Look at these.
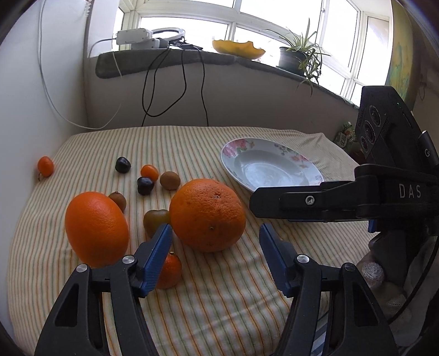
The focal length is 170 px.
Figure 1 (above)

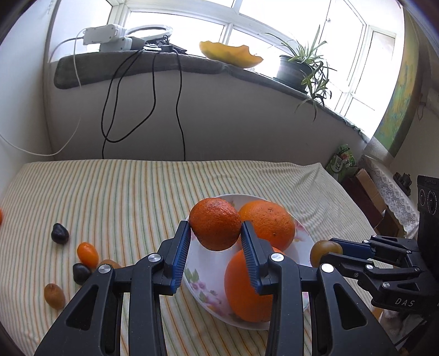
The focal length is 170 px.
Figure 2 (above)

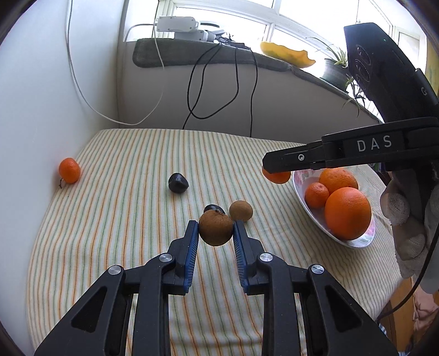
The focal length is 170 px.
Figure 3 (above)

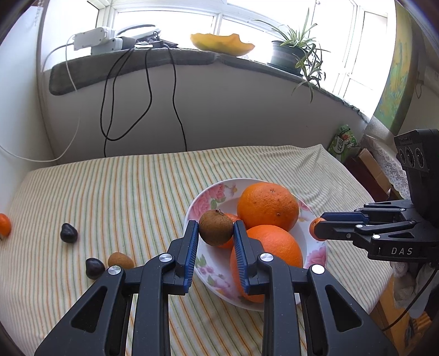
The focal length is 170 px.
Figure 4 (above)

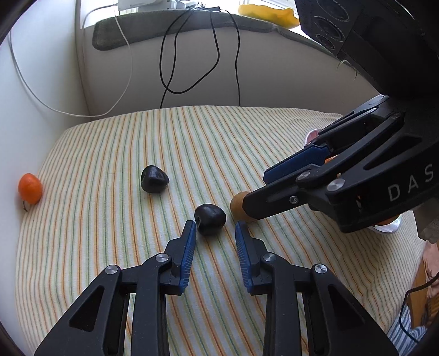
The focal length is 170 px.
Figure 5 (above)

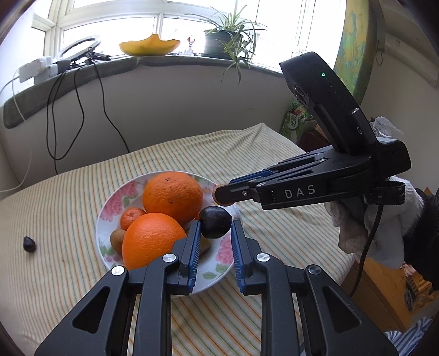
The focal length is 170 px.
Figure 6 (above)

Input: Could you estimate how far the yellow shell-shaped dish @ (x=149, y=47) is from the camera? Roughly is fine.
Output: The yellow shell-shaped dish @ (x=149, y=47) sits about 32 cm away.
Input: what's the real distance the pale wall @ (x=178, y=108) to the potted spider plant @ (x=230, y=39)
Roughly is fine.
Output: Approximately 27 cm.
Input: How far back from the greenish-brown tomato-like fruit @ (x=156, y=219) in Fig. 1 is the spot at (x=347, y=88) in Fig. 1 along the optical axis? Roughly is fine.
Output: The gap is 132 cm.
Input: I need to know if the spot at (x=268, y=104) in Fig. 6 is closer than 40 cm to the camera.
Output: No.
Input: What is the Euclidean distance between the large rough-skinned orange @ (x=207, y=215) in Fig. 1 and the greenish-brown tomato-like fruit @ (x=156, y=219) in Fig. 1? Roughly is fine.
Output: That's roughly 6 cm.
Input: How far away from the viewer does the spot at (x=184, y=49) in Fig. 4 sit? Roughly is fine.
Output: Roughly 31 cm.
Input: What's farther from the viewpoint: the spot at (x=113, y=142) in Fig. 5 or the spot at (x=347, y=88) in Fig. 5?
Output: I think the spot at (x=347, y=88) in Fig. 5.
